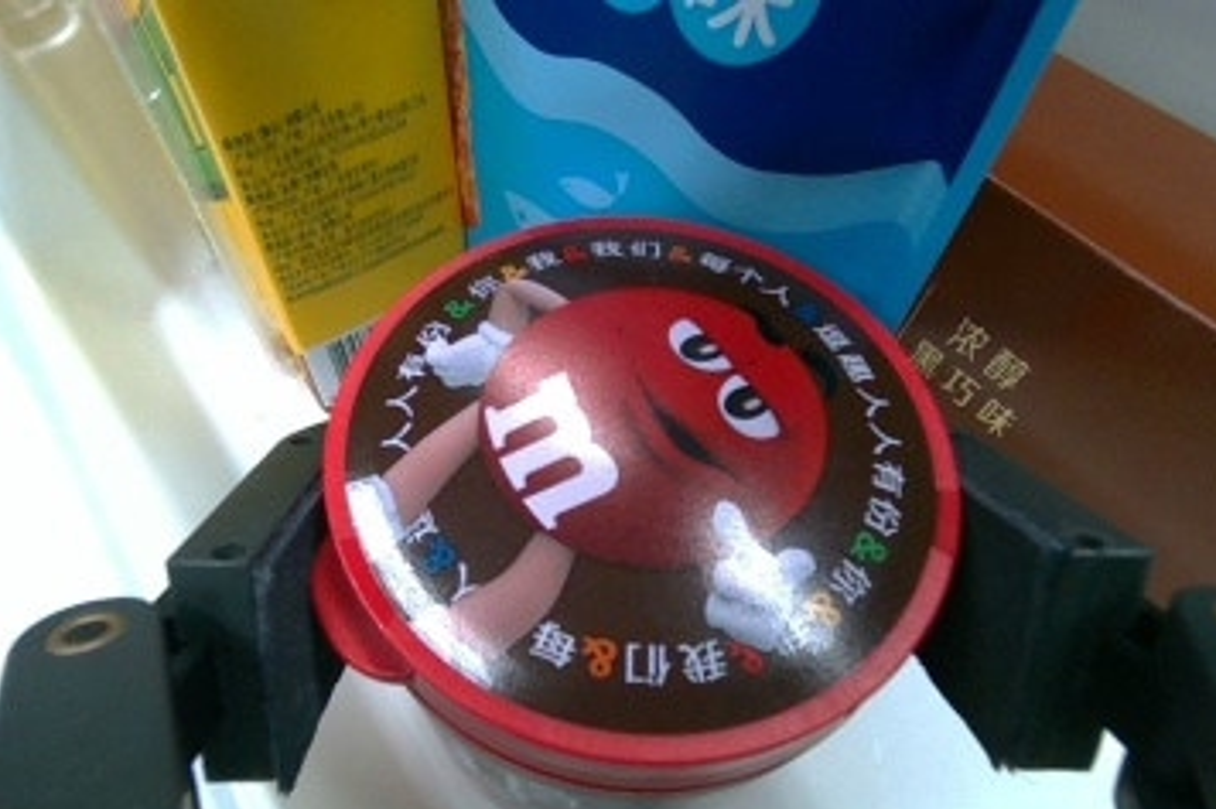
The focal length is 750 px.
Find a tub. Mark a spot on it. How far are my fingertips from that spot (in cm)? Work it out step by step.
Where the fingertips would meet: pixel (614, 453), depth ≈ 11.2 cm
Tub: pixel (637, 479), depth ≈ 6.5 cm
Ahead = object depth − fingertip depth = 6.5 − 11.2 = -4.7 cm
Right of the fingertips ≈ -0.2 cm
Down from the fingertips ≈ 0.0 cm
Straight-line distance = √(ahead² + right² + down²) = √((-4.7)² + (-0.2)² + 0.0²) = 4.7 cm
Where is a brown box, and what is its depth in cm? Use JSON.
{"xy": [1098, 394], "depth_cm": 13.2}
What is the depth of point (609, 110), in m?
0.099
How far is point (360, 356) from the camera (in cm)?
7.5
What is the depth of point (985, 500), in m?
0.072
